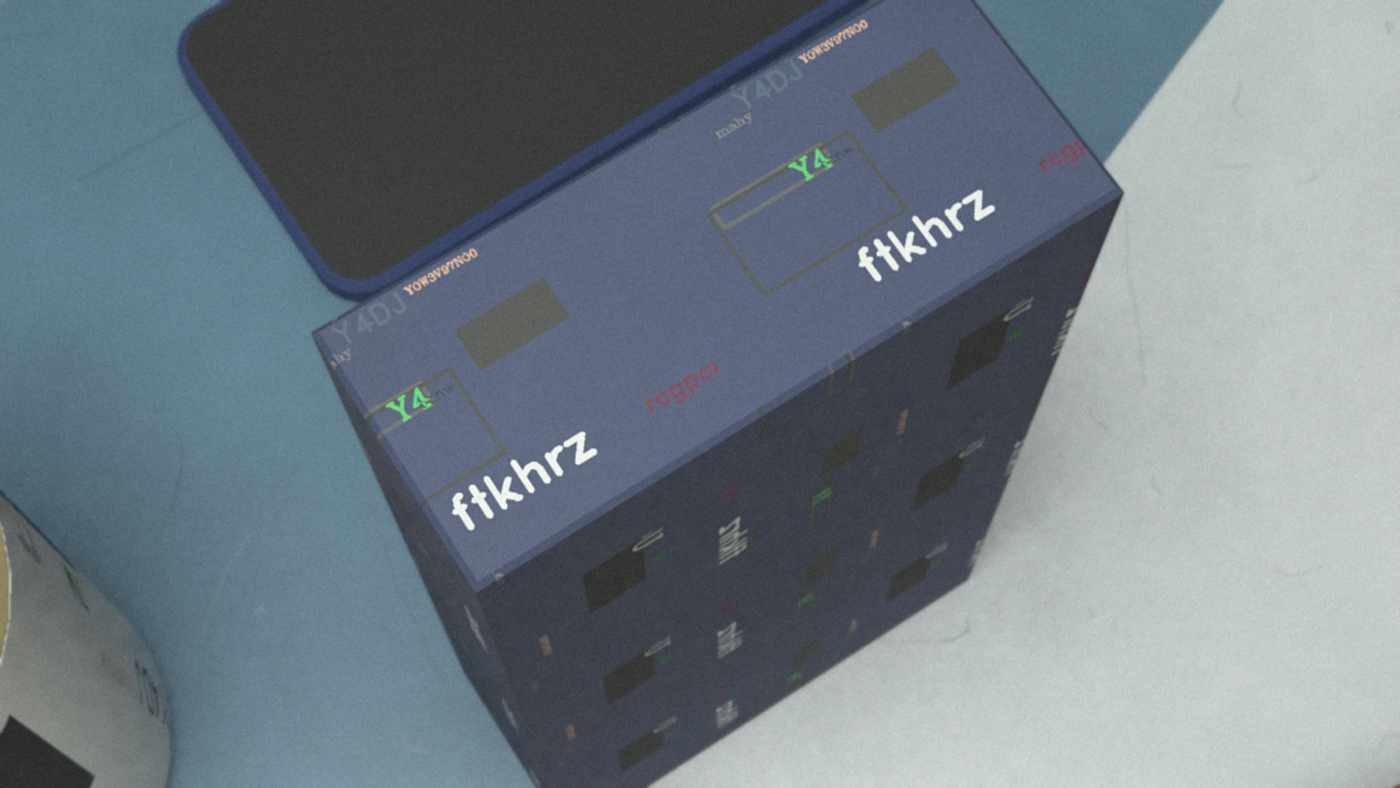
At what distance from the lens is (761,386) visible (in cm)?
25.6

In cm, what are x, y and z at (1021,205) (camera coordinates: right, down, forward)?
(3.7, -2.2, 26.4)

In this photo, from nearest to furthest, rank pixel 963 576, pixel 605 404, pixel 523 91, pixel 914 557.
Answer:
pixel 605 404, pixel 914 557, pixel 963 576, pixel 523 91

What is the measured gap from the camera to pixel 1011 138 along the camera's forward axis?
0.875 ft

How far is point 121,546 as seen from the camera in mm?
430

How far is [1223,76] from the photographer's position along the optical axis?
0.462 metres

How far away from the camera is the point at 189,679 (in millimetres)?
421

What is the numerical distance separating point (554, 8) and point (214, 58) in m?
0.068

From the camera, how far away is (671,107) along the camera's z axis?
0.452 metres

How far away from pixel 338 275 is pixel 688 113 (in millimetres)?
184

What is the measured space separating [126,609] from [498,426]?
0.193m

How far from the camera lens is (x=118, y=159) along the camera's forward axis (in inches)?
17.98

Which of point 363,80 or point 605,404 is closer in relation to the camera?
point 605,404

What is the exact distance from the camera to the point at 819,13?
459 millimetres

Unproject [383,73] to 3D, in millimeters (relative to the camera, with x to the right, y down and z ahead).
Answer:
(-62, -63, 454)

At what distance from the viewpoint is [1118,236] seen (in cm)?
45.1

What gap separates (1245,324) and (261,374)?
190 millimetres

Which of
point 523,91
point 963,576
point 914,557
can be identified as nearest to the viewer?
point 914,557

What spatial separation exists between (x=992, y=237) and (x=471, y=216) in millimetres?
197

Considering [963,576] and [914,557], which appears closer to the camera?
[914,557]

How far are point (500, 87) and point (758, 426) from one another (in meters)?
0.209

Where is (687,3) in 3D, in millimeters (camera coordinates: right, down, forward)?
(-2, -78, 459)

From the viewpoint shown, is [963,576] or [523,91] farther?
[523,91]
